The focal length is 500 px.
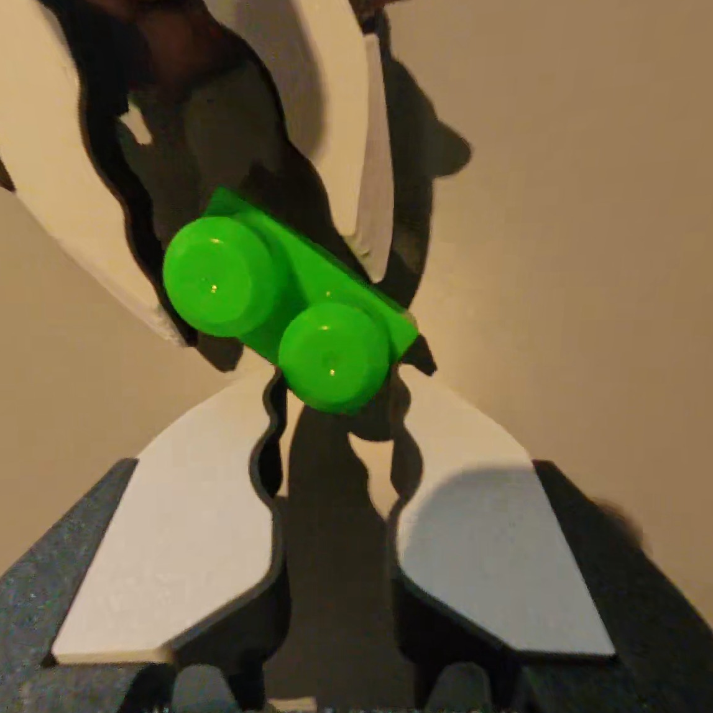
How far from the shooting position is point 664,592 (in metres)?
0.07

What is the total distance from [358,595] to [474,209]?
0.429 feet

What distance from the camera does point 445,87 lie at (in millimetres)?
182

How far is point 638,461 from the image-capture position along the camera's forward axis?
0.15 metres

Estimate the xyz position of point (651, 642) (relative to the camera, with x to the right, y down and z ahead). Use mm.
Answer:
(37, 36, 60)

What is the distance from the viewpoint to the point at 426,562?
70 mm

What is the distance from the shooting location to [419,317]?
6.63 inches

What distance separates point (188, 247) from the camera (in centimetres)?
12.0

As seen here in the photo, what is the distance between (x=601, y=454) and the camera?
152mm

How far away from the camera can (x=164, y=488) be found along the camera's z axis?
0.272 feet

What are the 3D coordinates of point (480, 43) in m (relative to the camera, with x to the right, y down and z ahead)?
(0.041, -0.102, 0.183)

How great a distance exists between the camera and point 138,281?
13.4 centimetres

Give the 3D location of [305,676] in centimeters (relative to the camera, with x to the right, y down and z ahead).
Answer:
(-1.7, 10.4, 15.0)
